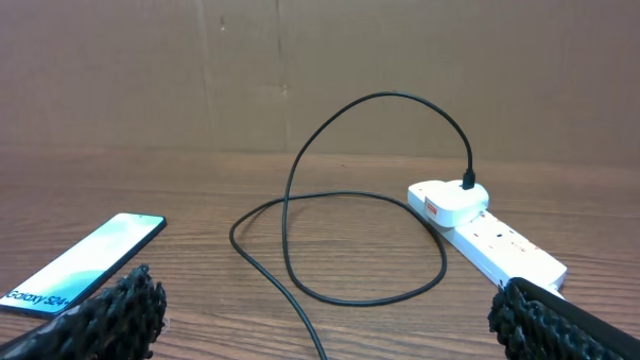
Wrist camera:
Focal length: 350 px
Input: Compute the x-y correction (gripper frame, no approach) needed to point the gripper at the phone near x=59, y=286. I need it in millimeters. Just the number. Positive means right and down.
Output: [-276, 176]
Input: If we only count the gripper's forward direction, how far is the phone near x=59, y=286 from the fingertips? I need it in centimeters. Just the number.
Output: 18.5
